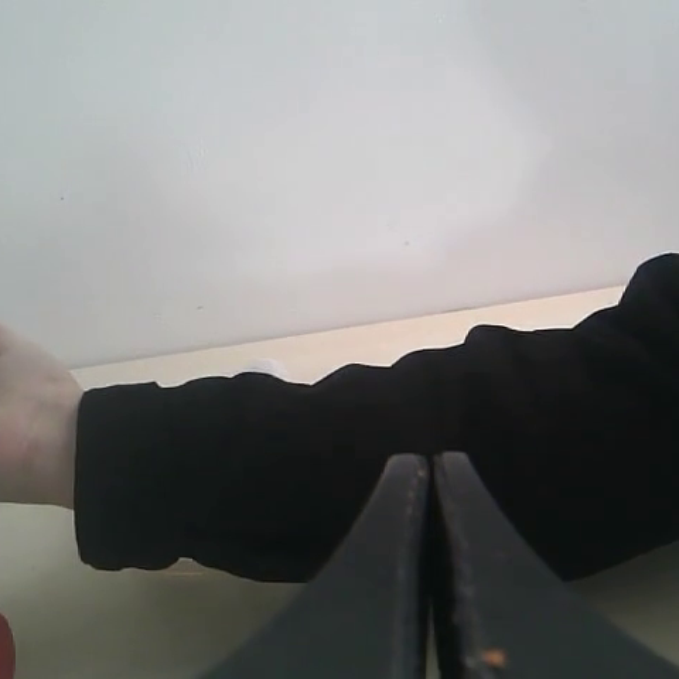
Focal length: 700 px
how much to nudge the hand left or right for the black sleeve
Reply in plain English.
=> 3.3 inches to the right or so.
